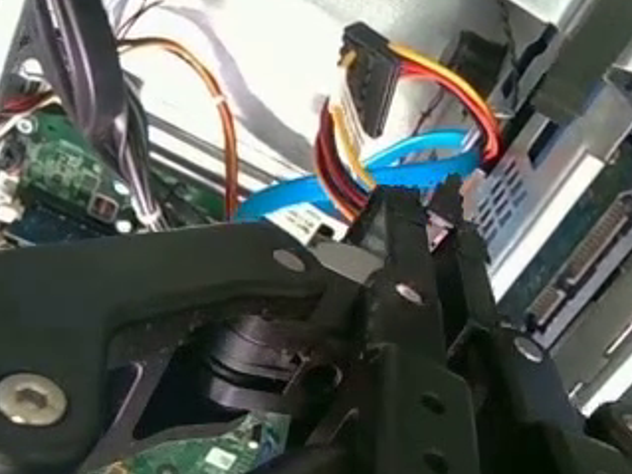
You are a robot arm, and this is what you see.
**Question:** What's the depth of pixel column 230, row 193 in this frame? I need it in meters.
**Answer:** ~0.294 m

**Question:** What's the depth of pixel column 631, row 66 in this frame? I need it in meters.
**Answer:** ~0.138 m

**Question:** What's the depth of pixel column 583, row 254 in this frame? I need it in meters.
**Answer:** ~0.176 m

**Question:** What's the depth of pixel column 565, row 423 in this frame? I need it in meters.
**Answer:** ~0.108 m

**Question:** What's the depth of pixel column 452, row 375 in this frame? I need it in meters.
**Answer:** ~0.096 m

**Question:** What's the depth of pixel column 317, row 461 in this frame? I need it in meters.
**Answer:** ~0.083 m

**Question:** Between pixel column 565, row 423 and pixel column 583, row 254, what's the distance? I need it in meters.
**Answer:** ~0.076 m

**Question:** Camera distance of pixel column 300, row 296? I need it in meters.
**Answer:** ~0.109 m

